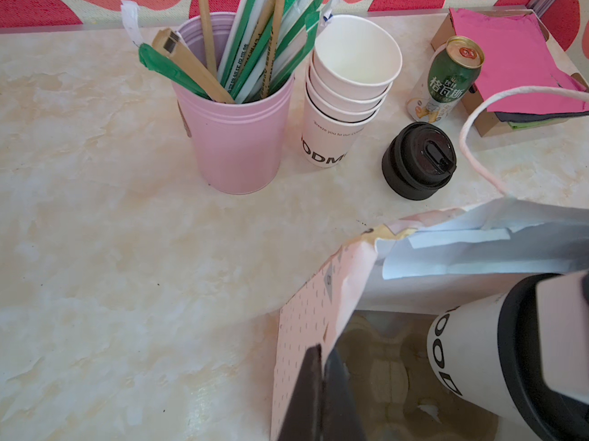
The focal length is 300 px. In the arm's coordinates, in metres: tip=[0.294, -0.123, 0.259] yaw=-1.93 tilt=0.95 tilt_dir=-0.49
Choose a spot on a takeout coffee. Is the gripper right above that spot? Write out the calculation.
Takeout coffee: pixel (471, 354)
Where the gripper would land: (274, 358)
Offset right in the image ≈ 0.117 m
Offset up in the image ≈ 0.001 m
Image right, in the arm's axes = (cos(yaw), sin(yaw)) = (cos(-1.93), sin(-1.93)) = (-0.352, -0.936)
Image up, in the arm's axes = (-sin(yaw), cos(yaw)) = (0.936, -0.352)
Move = offset right × image right + offset up × image up = 0.117 × (-0.352, -0.936) + 0.001 × (0.936, -0.352) = (-0.040, -0.110) m
New position = tip + move = (0.294, -0.123) + (-0.040, -0.110) = (0.254, -0.233) m
Distance to move = √((-0.040)² + (-0.110)²) = 0.117 m
Lined up (within 0.02 m)? 0.117 ≥ 0.02, so no
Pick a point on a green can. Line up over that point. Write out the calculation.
Green can: pixel (449, 78)
Where the gripper would land: (274, 358)
Offset right in the image ≈ 0.208 m
Offset up in the image ≈ 0.306 m
Image right, in the arm's axes = (cos(yaw), sin(yaw)) = (cos(-1.93), sin(-1.93)) = (-0.352, -0.936)
Image up, in the arm's axes = (-sin(yaw), cos(yaw)) = (0.936, -0.352)
Move = offset right × image right + offset up × image up = 0.208 × (-0.352, -0.936) + 0.306 × (0.936, -0.352) = (0.213, -0.302) m
New position = tip + move = (0.294, -0.123) + (0.213, -0.302) = (0.507, -0.425) m
Distance to move = √(0.213² + (-0.302)²) = 0.370 m
Lined up already (within 0.02 m)? 0.370 ≥ 0.02, so no
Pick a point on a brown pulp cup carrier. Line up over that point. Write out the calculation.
Brown pulp cup carrier: pixel (382, 369)
Where the gripper would land: (274, 358)
Offset right in the image ≈ 0.103 m
Offset up in the image ≈ -0.010 m
Image right, in the arm's axes = (cos(yaw), sin(yaw)) = (cos(-1.93), sin(-1.93)) = (-0.352, -0.936)
Image up, in the arm's axes = (-sin(yaw), cos(yaw)) = (0.936, -0.352)
Move = offset right × image right + offset up × image up = 0.103 × (-0.352, -0.936) + (-0.010) × (0.936, -0.352) = (-0.046, -0.093) m
New position = tip + move = (0.294, -0.123) + (-0.046, -0.093) = (0.248, -0.216) m
Distance to move = √((-0.046)² + (-0.093)²) = 0.104 m
Lined up already (within 0.02 m)? 0.104 ≥ 0.02, so no
